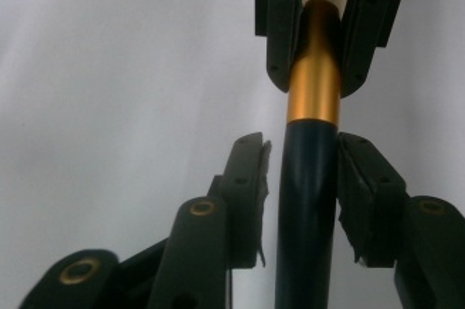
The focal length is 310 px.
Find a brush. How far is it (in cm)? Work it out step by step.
Pixel: (306, 190)
Opposite edges: (286, 137), (337, 140)
Size in the image = sqrt((337 - 286)**2 + (140 - 137)**2) = 51 px
Actual size ~ 1.4 cm
Depth = focal length * actual size / size in the image = 310 * 1.4 / 51 = 8.5 cm
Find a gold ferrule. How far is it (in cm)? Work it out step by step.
Pixel: (315, 78)
Opposite edges: (294, 60), (338, 63)
Size in the image = sqrt((338 - 294)**2 + (63 - 60)**2) = 44 px
Actual size ~ 1.5 cm
Depth = focal length * actual size / size in the image = 310 * 1.5 / 44 = 10.6 cm
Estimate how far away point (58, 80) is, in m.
0.174
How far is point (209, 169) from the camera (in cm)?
16.2
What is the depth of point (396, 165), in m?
0.167
